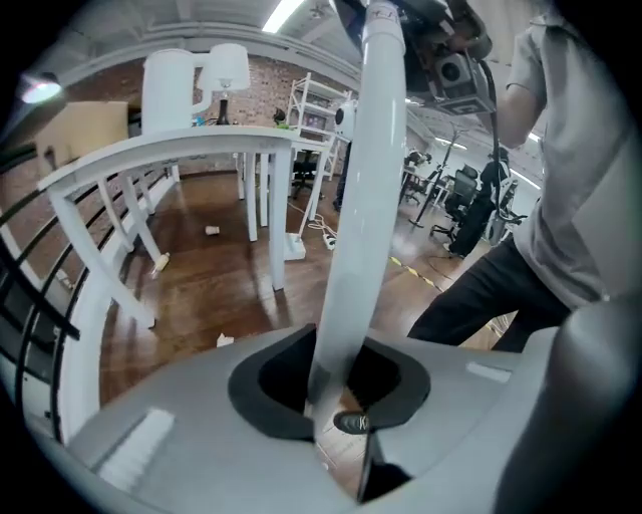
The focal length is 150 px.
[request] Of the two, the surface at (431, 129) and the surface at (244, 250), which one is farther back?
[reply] The surface at (431, 129) is further away.
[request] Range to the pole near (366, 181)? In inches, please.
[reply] That's 1.9 inches.
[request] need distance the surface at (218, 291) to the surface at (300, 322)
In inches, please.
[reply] approx 19.4 inches
